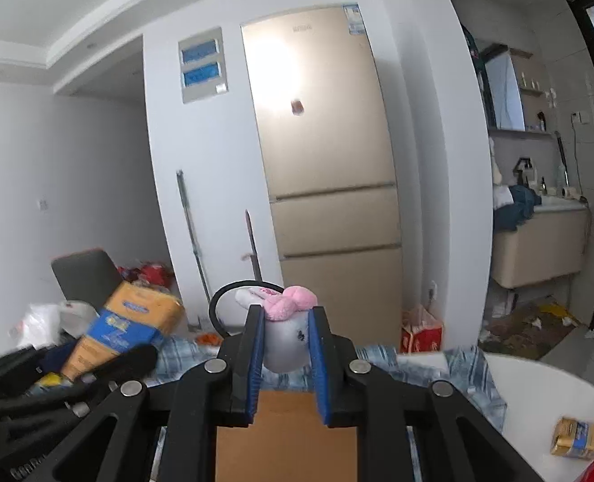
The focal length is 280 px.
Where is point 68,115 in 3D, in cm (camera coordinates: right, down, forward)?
(-235.5, -133.0, 191.5)

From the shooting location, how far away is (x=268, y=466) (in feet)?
0.829

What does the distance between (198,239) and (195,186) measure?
1.174 ft

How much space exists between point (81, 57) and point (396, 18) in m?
2.468

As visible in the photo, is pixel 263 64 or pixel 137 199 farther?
pixel 137 199

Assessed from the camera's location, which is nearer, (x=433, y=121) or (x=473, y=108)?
(x=473, y=108)

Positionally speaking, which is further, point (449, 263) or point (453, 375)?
point (449, 263)

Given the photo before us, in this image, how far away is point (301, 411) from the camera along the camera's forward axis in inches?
13.43

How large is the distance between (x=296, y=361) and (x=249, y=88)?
1.693m

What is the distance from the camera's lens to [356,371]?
7.5 centimetres

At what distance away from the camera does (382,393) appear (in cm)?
6.5

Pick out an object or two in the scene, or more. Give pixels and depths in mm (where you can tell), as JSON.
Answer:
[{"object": "fridge", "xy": [324, 167], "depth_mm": 1056}, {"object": "small gold pack", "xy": [578, 437]}, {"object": "box", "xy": [284, 446], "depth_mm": 284}, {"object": "round white table", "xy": [544, 396]}]

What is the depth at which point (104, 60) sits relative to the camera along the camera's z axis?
1.596m

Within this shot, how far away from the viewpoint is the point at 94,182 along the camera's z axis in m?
2.345

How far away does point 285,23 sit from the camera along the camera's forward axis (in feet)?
2.956

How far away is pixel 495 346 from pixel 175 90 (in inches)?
102.70

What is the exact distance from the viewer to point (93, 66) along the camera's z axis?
5.235 ft

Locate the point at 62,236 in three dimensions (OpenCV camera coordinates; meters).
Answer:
(-2.221, -0.045, 1.923)
